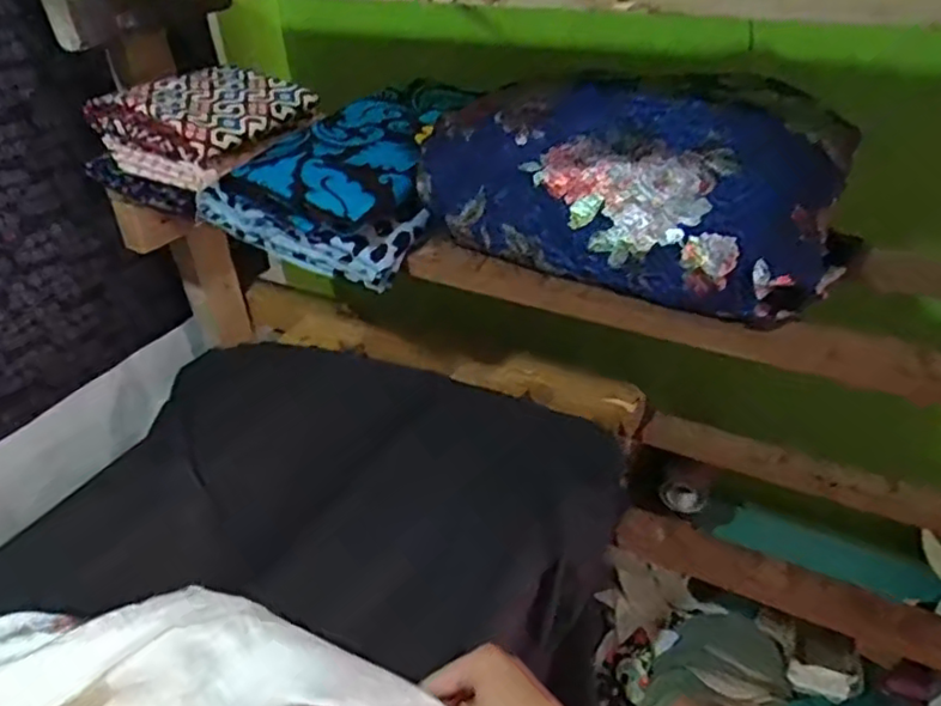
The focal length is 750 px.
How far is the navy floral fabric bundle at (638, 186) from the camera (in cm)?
62.3
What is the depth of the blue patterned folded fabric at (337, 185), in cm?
72.4
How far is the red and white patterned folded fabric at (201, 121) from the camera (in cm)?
77.1
